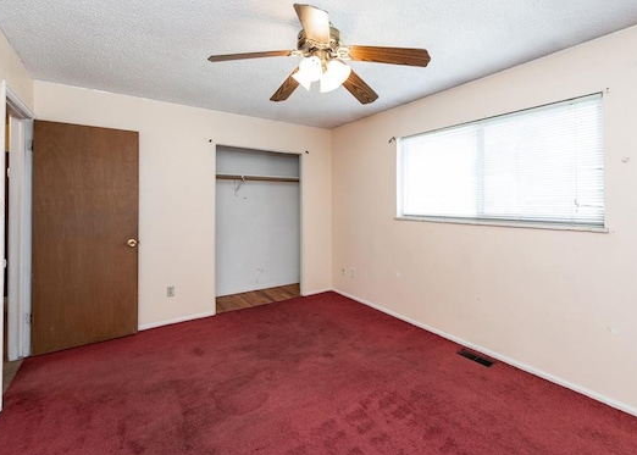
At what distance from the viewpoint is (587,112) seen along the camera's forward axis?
2175 millimetres

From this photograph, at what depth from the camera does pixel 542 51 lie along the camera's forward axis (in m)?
2.26

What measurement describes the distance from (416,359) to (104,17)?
10.8 feet

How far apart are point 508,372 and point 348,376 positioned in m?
1.27

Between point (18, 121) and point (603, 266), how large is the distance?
466 cm

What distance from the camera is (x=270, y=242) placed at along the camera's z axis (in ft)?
15.8

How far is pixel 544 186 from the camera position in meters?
2.41

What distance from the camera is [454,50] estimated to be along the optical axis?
2269mm

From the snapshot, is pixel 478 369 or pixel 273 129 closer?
pixel 478 369

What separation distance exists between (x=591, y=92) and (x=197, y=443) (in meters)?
3.32

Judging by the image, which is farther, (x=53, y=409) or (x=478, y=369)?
(x=478, y=369)

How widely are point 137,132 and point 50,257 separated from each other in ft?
4.61

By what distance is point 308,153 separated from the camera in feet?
14.6

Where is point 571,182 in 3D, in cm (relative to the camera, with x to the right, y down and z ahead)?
(184, -33, 226)

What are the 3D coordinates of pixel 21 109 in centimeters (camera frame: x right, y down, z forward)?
(-233, -93, 243)

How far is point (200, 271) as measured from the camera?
144 inches

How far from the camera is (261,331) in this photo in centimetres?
325

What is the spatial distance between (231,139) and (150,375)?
2.64 m

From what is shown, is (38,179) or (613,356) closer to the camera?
(613,356)

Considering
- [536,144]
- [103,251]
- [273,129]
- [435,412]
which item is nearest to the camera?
[435,412]

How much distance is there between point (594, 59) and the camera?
2.10 m

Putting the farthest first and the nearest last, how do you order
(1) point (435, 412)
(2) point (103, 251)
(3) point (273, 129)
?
1. (3) point (273, 129)
2. (2) point (103, 251)
3. (1) point (435, 412)

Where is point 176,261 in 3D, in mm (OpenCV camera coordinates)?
(-1604, 388, 3491)
